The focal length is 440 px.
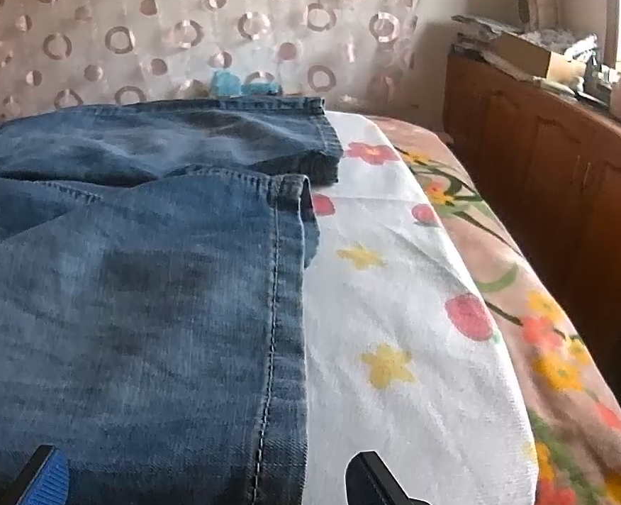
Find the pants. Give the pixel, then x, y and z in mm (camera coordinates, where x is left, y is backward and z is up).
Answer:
[48, 319], at (111, -160, -26)

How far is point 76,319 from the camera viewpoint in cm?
16.3

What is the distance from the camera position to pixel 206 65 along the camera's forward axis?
1.961m

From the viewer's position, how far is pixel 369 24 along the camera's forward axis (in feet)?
6.232

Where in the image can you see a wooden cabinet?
(573, 177)

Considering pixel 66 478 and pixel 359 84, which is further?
pixel 359 84

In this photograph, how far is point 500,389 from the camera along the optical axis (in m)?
0.177

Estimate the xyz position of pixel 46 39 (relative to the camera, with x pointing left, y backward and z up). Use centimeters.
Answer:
(119.9, -170.4, 114.2)

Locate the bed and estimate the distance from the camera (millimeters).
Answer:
(573, 375), 535 millimeters

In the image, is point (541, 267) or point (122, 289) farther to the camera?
point (541, 267)

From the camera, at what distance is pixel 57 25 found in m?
1.679

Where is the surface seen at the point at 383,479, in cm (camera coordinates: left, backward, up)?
(-1.9, -9.2, -5.2)

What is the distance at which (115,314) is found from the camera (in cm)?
16.8

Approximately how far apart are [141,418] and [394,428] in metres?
0.094

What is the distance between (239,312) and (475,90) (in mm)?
2015

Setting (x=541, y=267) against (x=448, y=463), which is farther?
(x=541, y=267)

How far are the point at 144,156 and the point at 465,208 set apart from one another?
0.759 meters

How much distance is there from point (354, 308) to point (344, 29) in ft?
6.672

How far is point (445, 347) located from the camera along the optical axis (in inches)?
7.67

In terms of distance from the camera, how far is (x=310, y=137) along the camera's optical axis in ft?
1.342
